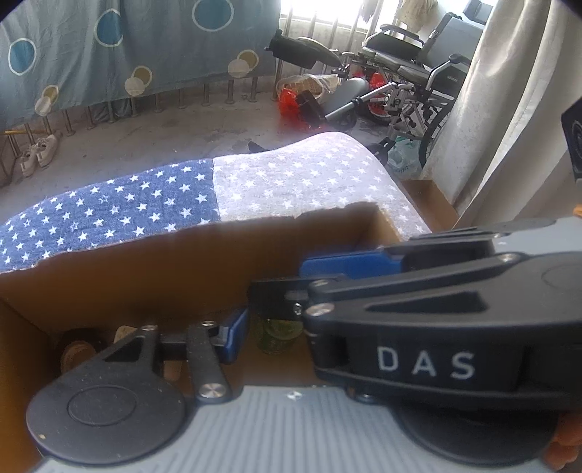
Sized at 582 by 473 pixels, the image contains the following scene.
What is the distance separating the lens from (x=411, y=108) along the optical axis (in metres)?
1.007

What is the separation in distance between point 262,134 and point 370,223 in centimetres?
129.3

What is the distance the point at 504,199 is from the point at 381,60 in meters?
0.826

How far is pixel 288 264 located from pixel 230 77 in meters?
1.563

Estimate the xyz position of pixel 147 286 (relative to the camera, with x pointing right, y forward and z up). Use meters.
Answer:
(-0.099, 0.165, -0.026)

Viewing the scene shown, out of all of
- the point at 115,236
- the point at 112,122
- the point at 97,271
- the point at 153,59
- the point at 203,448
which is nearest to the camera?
the point at 203,448

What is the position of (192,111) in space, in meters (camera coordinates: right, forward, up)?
(-0.592, 1.381, 0.800)

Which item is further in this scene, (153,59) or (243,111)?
(243,111)

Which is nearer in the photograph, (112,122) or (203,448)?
(203,448)

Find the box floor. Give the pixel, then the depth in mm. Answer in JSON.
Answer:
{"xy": [269, 367], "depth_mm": 208}

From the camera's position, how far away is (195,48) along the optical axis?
3.602ft

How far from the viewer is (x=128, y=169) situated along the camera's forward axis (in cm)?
103.4

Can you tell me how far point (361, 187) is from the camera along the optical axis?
376 mm

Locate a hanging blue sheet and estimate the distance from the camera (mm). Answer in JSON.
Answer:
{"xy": [126, 47], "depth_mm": 905}

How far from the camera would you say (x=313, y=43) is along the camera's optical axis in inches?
36.03

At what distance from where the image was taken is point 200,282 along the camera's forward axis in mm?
180

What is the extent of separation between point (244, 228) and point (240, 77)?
5.232ft

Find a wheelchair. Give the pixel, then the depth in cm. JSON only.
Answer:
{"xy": [411, 80], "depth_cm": 91.1}

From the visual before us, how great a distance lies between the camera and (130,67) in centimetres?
101.0

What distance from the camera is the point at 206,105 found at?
56.71 inches
